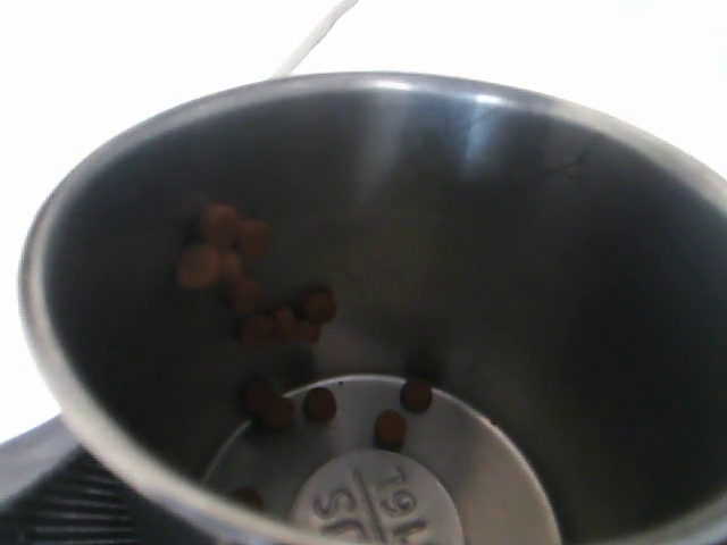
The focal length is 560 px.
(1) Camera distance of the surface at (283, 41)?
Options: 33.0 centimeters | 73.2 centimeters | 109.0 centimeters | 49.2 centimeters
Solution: 49.2 centimeters
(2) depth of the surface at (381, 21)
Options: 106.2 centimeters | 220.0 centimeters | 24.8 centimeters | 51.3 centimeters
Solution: 51.3 centimeters
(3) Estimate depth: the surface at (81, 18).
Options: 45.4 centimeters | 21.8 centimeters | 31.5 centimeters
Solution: 31.5 centimeters
